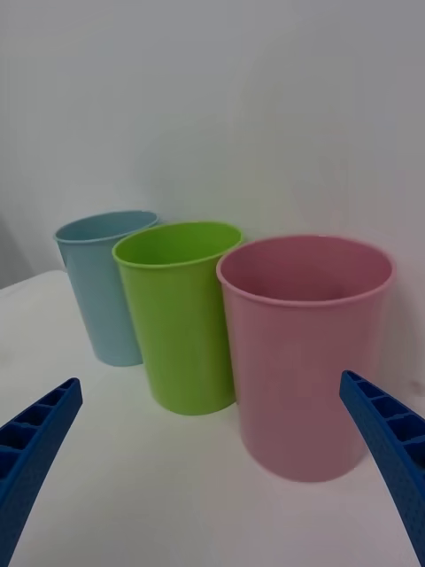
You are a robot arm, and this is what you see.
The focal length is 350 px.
Tell me the width of the pink bin at column 292, row 322 in the real world. (in centimeters) Answer in JSON. -> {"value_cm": 13.9}
I'm curious how long the pink bin at column 292, row 322 is. (in centimeters) Answer in JSON. -> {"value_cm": 26.5}
The pink bin at column 292, row 322 to the light blue bin at column 86, row 252, how far in centimeters? Answer in JSON. -> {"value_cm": 32.5}
